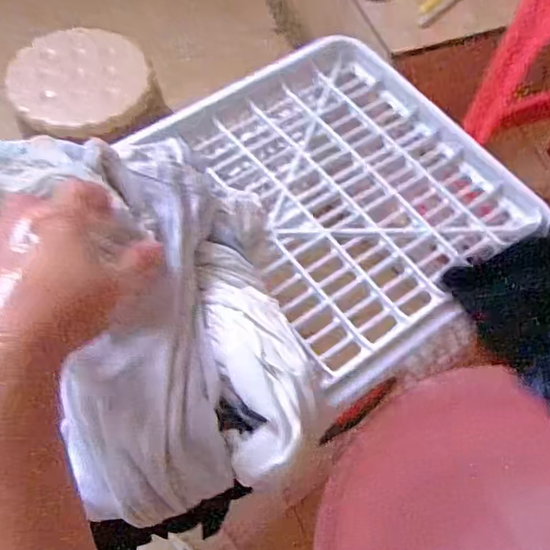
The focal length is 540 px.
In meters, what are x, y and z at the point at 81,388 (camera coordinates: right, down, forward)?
(-0.124, 0.075, 0.351)

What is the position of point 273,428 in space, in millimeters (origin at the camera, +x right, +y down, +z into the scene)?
(-2, 95, 324)

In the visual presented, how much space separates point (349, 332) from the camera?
47.2 cm

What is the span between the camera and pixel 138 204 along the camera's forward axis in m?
0.41

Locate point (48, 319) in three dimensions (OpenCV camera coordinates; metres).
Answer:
(-0.096, 0.021, 0.243)

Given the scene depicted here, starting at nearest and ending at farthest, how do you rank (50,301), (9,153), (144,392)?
(50,301)
(144,392)
(9,153)

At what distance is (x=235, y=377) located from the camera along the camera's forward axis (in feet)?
1.15

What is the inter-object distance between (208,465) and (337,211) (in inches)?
11.59

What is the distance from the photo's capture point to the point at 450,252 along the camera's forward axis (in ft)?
1.69

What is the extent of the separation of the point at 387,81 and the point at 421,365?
1.014ft

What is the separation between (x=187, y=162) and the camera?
1.561 feet

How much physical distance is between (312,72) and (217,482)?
482 millimetres

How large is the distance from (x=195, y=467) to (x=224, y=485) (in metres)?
0.03

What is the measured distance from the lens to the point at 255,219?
521 mm

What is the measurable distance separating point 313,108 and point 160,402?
39.7 cm

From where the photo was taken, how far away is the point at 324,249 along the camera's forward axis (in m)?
0.52

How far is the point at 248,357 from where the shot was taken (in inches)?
14.09

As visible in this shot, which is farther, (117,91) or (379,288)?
(117,91)

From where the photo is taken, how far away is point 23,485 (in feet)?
0.72

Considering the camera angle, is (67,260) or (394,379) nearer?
(67,260)

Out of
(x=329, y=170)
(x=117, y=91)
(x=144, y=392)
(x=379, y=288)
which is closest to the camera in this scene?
(x=144, y=392)

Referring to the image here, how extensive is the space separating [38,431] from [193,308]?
18.0 centimetres

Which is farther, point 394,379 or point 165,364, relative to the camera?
point 394,379
